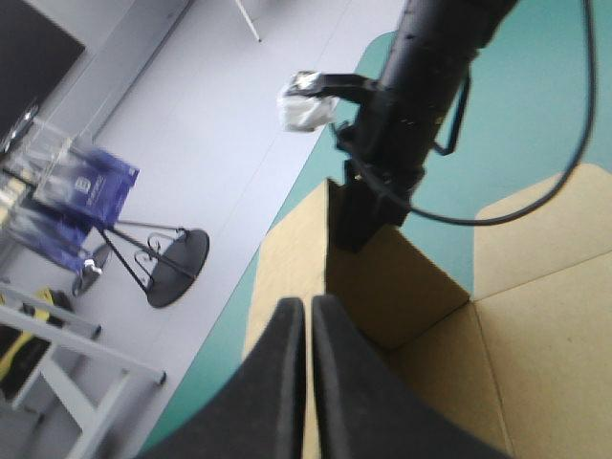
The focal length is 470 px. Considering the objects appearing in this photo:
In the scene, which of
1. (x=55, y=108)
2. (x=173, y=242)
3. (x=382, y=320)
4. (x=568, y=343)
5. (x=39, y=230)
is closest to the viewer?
(x=568, y=343)

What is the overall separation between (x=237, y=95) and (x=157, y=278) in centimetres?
148.1

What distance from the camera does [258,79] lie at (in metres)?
3.42

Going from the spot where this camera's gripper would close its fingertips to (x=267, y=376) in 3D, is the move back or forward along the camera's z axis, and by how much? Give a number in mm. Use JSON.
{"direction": "back", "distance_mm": 40}

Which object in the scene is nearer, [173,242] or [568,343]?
[568,343]

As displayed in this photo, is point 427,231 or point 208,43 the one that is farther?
point 208,43

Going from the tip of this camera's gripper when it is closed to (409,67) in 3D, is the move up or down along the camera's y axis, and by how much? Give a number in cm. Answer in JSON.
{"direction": "up", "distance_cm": 12.6}

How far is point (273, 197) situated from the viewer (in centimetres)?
248.1

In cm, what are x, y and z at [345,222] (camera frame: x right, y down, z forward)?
(3.4, 1.3, 37.6)

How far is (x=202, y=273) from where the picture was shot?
2.54 metres

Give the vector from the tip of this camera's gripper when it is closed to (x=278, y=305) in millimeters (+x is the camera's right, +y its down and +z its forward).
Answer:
(-7, -8, -9)

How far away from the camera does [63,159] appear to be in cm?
232.9

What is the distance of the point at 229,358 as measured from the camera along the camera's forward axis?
2.166 ft

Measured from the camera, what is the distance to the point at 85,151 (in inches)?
94.46

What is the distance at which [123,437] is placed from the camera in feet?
7.12

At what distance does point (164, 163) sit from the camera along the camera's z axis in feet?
12.18

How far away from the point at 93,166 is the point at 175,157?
1.25m

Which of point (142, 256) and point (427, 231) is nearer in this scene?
point (427, 231)

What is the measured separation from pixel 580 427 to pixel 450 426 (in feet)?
1.09

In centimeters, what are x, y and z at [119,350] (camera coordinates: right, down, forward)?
(-103.8, 81.6, 269.7)

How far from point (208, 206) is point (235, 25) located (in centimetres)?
223.1

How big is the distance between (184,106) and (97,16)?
133.2cm

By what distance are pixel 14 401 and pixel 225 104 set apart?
235.3 cm

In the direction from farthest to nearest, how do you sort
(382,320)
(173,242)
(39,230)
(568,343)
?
(173,242) → (39,230) → (382,320) → (568,343)

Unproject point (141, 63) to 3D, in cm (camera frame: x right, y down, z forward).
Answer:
(-163.7, -144.9, 482.6)

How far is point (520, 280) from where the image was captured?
0.42 meters

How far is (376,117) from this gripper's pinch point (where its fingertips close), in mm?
250
